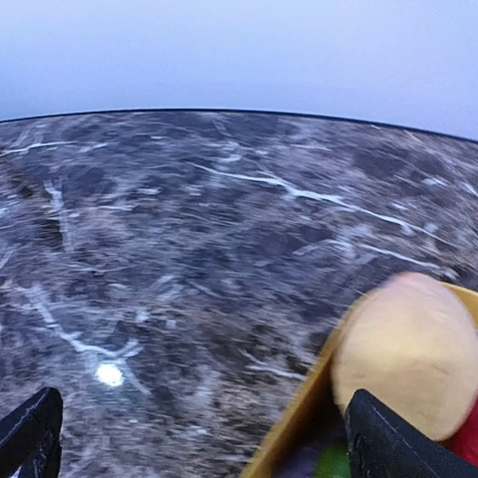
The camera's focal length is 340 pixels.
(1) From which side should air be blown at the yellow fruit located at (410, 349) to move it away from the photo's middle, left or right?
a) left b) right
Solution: a
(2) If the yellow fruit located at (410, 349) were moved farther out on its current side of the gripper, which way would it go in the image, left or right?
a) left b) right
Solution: b
